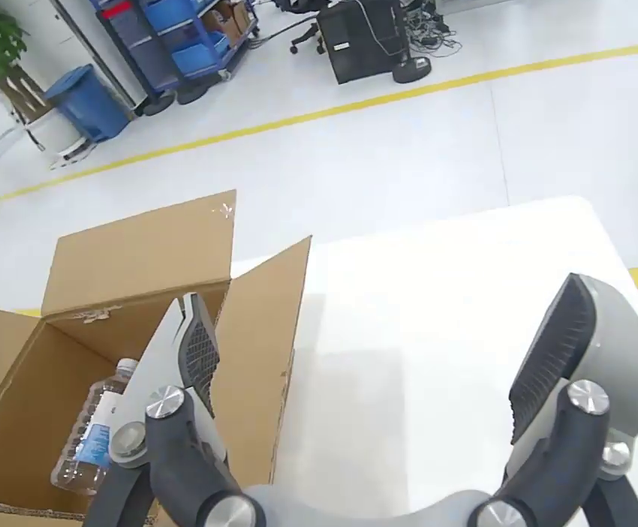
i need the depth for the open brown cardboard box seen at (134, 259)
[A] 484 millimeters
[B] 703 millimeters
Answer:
A
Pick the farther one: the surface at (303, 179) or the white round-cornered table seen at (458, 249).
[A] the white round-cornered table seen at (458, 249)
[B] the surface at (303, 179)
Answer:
B
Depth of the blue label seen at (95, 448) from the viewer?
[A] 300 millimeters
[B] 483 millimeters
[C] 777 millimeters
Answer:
B
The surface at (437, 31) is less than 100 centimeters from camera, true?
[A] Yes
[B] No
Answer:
B
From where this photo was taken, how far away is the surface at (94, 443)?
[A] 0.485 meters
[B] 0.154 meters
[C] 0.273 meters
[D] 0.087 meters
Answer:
A
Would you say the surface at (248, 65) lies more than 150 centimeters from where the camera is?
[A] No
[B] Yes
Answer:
B
